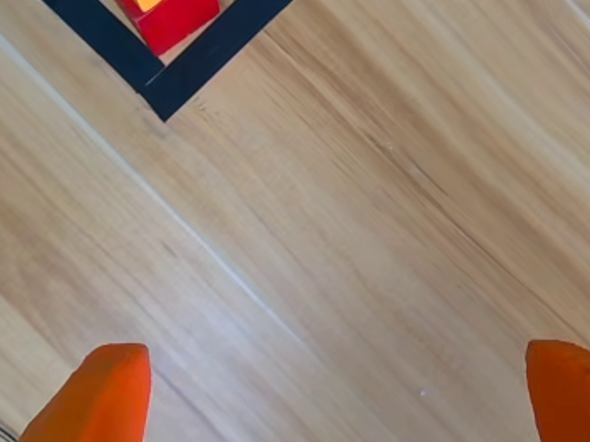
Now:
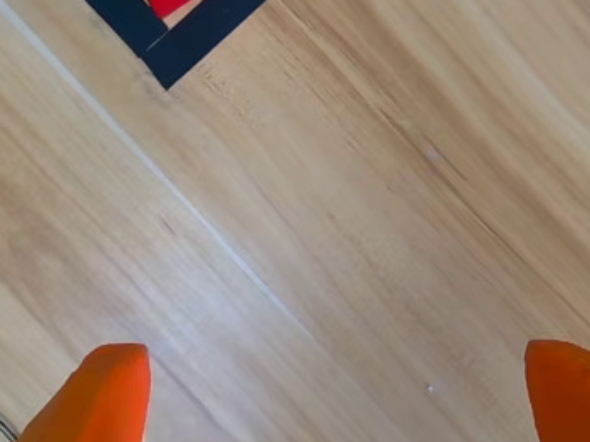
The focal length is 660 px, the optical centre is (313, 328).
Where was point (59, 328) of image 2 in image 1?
[68, 349]
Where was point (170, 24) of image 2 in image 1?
[165, 61]
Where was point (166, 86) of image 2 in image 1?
[164, 118]
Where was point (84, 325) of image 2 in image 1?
[91, 344]
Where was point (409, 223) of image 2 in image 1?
[396, 237]
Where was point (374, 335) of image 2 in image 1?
[366, 345]
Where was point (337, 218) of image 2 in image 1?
[327, 235]
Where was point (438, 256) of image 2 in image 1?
[424, 268]
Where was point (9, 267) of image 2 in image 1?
[19, 291]
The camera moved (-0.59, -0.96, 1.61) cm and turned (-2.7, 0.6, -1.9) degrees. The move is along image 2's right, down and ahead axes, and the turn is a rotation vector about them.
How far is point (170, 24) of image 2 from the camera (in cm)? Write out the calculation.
Match in image 1: (165, 61)
Lens distortion: small
Corrected for the turn = (165, 61) rotated by (2.7, -0.6, 1.9) degrees = (164, 18)
Parallax in x = 164 - 170 = -6 px, too small to triangulate
Depth by eye ≈ 30.4 cm
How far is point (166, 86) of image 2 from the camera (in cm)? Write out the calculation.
Match in image 1: (164, 118)
Lens distortion: small
Corrected for the turn = (164, 118) rotated by (2.7, -0.6, 1.9) degrees = (162, 78)
Parallax in y = 78 - 86 = -8 px, too small to triangulate
Depth by eye ≈ 30.6 cm
